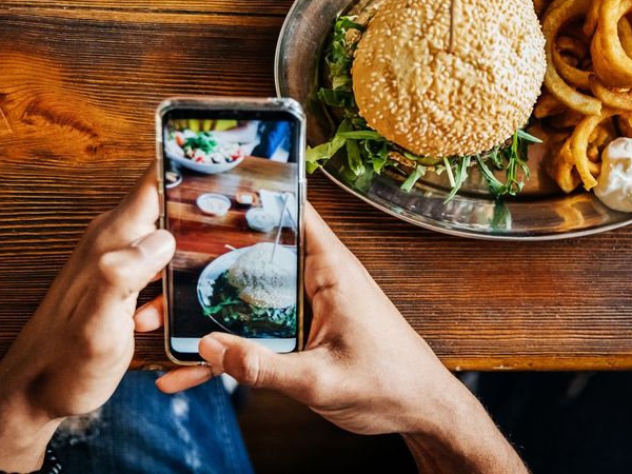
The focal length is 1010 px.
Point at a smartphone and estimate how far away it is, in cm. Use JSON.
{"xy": [232, 219], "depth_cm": 58.4}
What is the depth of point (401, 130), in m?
0.607
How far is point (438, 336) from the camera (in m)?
0.708
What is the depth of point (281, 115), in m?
0.563
